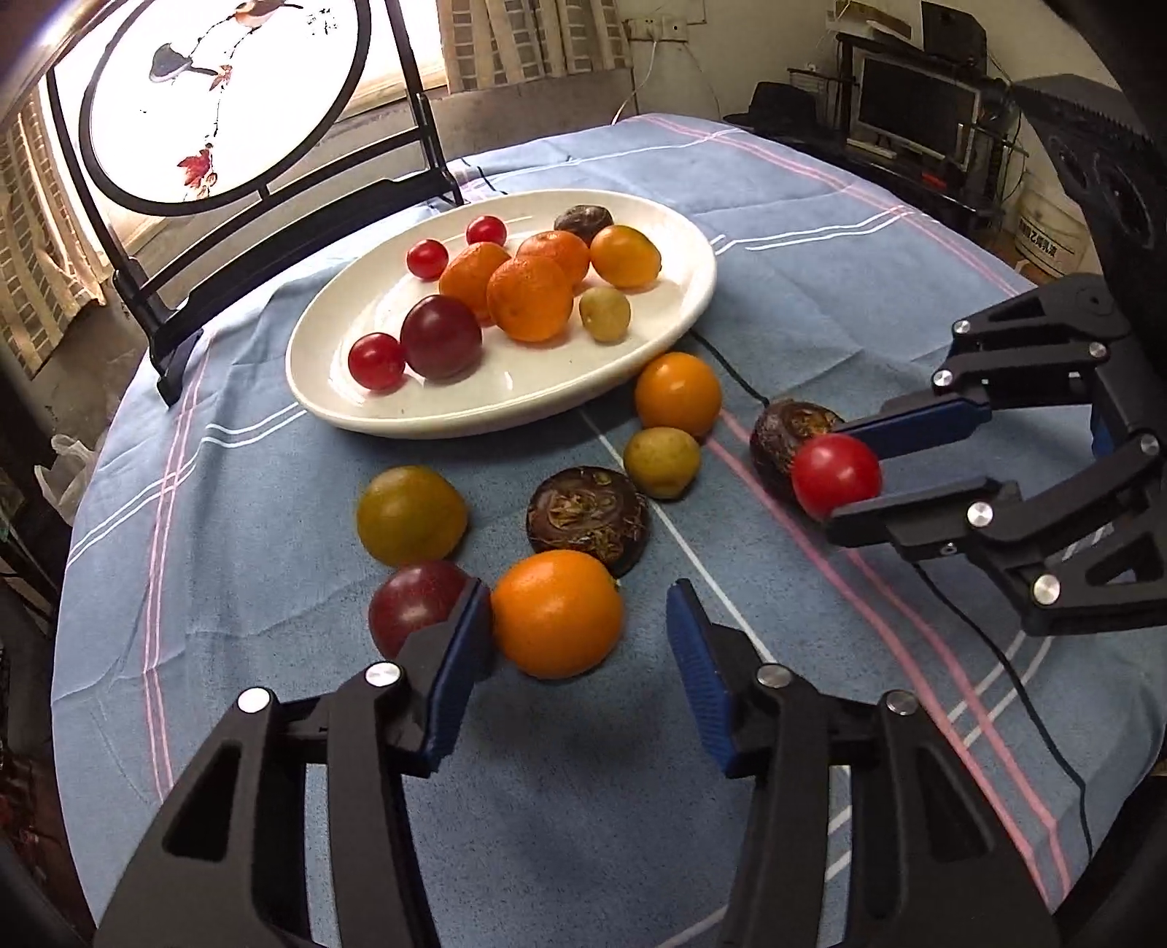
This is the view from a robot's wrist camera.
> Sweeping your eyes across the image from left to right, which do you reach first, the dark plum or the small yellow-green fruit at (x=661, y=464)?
the dark plum
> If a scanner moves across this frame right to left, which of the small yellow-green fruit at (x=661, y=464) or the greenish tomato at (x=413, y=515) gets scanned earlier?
the small yellow-green fruit
